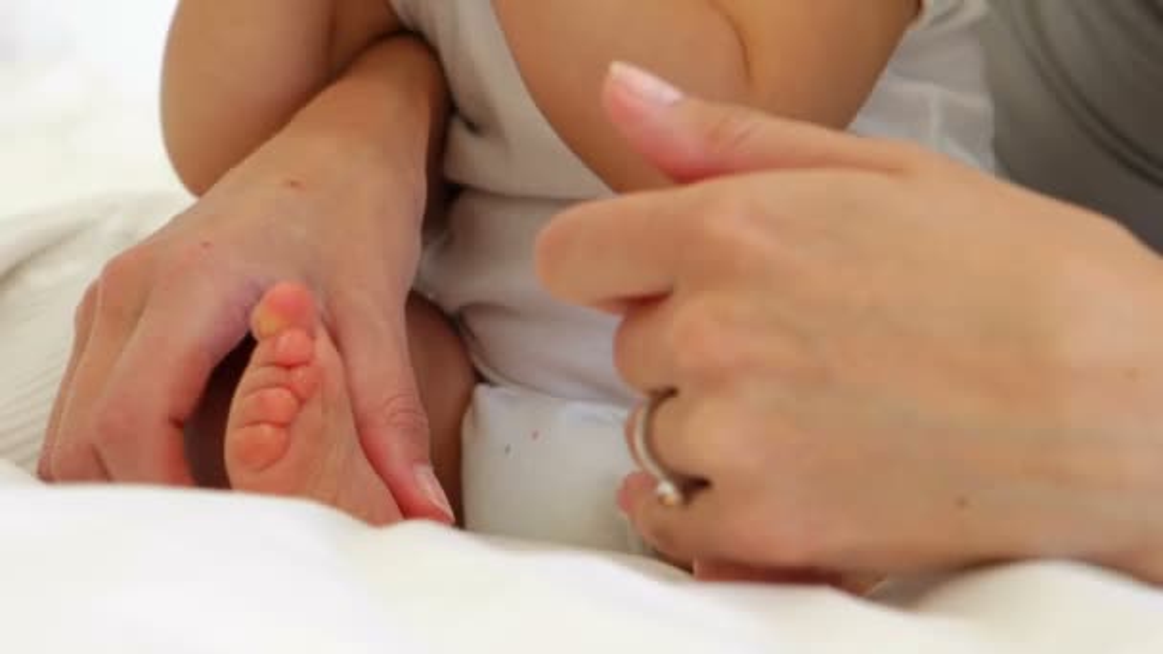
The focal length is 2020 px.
**Distance from the surface at <1053, 505> to the silver ring seen at <647, 454>? In inches, please. Number only.**
3.0

**Is the surface at <945, 136> or is the surface at <255, 561> the farther one from the camera?**
surface at <945, 136>

**is the camera less than 30 inches away from the silver ring**
yes

